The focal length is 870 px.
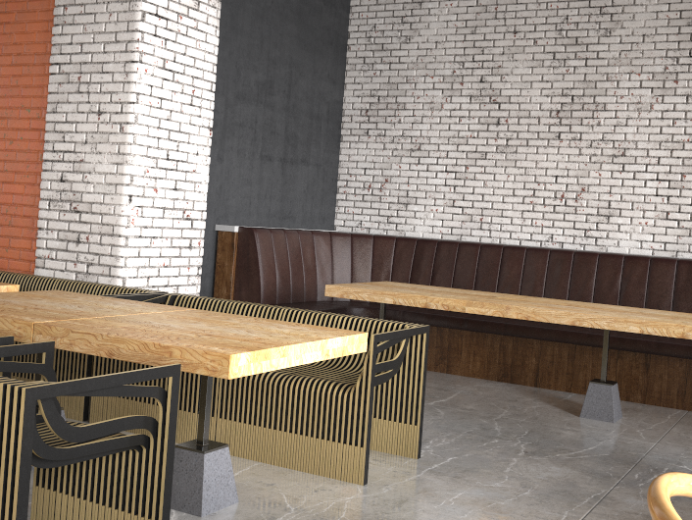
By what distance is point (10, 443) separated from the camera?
2.59m

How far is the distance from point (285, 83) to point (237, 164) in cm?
105

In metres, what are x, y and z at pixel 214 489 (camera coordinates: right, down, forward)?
(-0.55, 0.96, 3.77)

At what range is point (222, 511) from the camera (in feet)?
12.4

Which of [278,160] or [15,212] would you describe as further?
[278,160]

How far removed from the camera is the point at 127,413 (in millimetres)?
4992

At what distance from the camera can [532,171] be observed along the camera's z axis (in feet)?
26.7

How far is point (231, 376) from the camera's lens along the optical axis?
3157mm

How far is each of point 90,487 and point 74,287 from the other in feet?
9.54

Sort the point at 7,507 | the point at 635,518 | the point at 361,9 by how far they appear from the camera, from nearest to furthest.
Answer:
the point at 7,507, the point at 635,518, the point at 361,9

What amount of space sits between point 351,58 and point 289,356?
6.22 meters

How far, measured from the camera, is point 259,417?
14.9ft

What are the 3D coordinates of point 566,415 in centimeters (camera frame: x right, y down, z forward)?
(155, 109, 609)

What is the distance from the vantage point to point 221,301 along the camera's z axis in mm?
5375

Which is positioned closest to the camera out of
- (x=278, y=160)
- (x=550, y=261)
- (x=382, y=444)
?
(x=382, y=444)

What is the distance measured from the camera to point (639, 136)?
300 inches

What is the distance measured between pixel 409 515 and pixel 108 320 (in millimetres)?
1557

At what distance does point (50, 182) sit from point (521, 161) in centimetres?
424

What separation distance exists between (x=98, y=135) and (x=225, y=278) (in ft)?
6.27

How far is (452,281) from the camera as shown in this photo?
7993 mm

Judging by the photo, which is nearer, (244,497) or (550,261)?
(244,497)

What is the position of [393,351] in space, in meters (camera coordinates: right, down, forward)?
(0.26, 0.50, 4.74)
